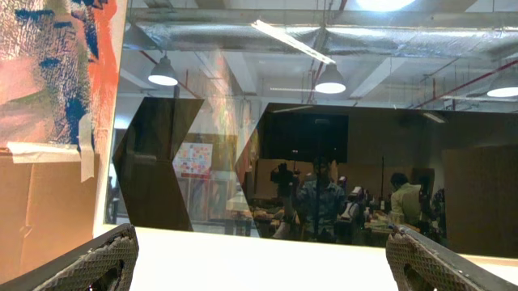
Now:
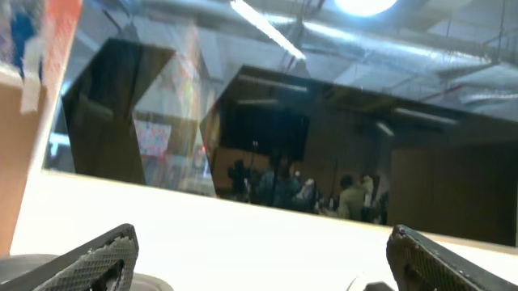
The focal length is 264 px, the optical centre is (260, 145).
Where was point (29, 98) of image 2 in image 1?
[86, 167]
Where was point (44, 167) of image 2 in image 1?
[104, 222]
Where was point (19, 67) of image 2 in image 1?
[76, 144]
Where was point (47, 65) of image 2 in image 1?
[97, 134]
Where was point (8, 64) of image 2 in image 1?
[67, 144]
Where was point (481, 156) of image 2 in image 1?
out of view
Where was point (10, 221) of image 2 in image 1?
hidden
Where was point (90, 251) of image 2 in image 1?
on the gripper
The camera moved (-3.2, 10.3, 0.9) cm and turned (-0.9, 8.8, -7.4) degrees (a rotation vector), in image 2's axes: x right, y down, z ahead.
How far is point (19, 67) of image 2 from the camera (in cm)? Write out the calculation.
Match in image 1: (76, 144)
Lens distortion: small
Without the rotation = (76, 144) rotated by (0.9, -8.8, 7.4) degrees = (10, 110)
Disparity in y = 110 - 67 = 43 px
Pixels from centre = 110 - 145 = -35 px
Depth = (focal length * move down - pixels from centre * move ahead) / disparity = (264 * 10.3 - (-35) * 0.9) / 43 = (2719.2 - (-31.5)) / 43 = 2750.7 / 43 = 64.0 cm
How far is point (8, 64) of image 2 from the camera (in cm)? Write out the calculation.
Match in image 1: (67, 144)
Lens distortion: small
Without the rotation = (67, 144) rotated by (0.9, -8.8, 7.4) degrees = (-1, 108)
Disparity in y = 108 - 64 = 44 px
Pixels from centre = 108 - 145 = -37 px
Depth = (focal length * move down - pixels from centre * move ahead) / disparity = (264 * 10.3 - (-37) * 0.9) / 44 = (2719.2 - (-33.3)) / 44 = 2752.5 / 44 = 62.6 cm
